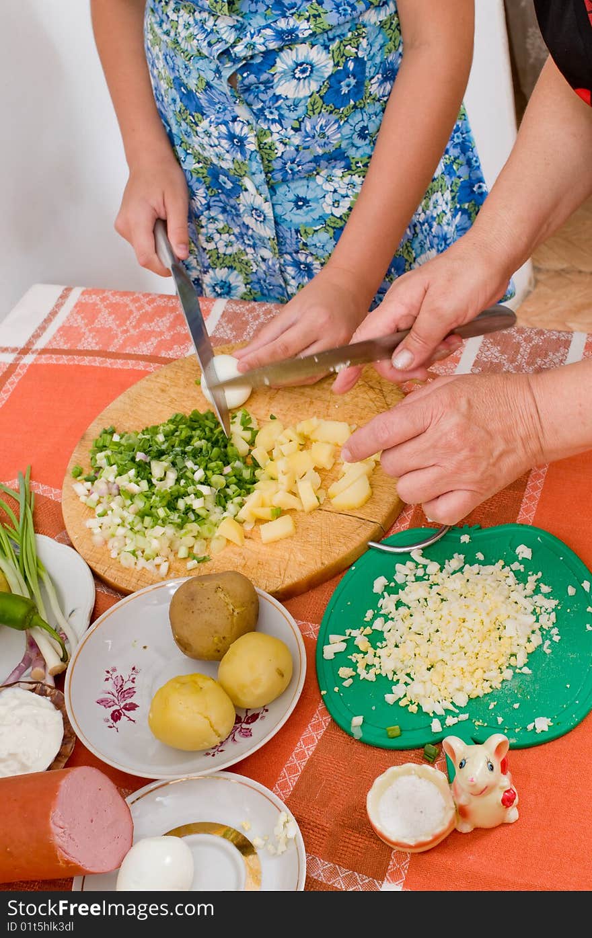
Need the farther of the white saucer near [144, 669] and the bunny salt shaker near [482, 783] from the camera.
white saucer
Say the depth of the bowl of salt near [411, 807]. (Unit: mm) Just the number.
863
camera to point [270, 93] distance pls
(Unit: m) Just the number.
1.155
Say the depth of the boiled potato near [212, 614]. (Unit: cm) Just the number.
94.3
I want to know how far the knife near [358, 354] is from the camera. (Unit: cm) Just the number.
99.4
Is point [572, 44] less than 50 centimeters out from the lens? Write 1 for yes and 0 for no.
0
